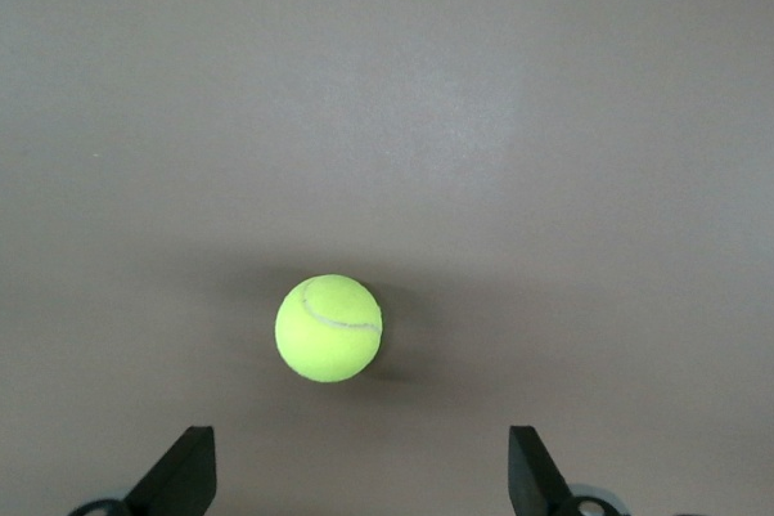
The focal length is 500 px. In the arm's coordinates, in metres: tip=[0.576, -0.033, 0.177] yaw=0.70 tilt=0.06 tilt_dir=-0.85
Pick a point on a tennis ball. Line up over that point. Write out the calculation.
Tennis ball: at (329, 318)
Spot straight below the gripper: (377, 314)
Offset right in the picture ≈ -0.027 m
Offset up in the picture ≈ 0.003 m
Picture right, in the arm's axes = (cos(yaw), sin(yaw)) = (cos(0.70), sin(0.70)) = (0.765, 0.644)
Picture up, in the arm's axes = (-sin(yaw), cos(yaw)) = (-0.644, 0.765)
Move = offset right × picture right + offset up × picture up = -0.027 × (0.765, 0.644) + 0.003 × (-0.644, 0.765) = (-0.023, -0.015) m
Target = tip + move = (0.576, -0.033) + (-0.023, -0.015) = (0.553, -0.048) m
Distance to move = √((-0.023)² + (-0.015)²) = 0.027 m
Lined up already (within 0.02 m)? 0.027 ≥ 0.02, so no
